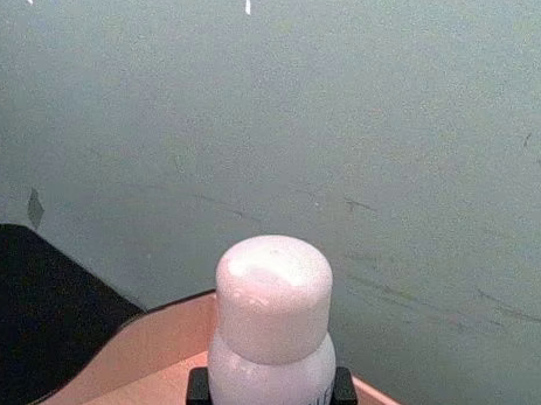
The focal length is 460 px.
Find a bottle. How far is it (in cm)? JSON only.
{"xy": [274, 346], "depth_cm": 12.3}
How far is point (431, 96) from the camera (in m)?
0.299
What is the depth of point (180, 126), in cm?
48.3
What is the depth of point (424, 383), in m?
0.351
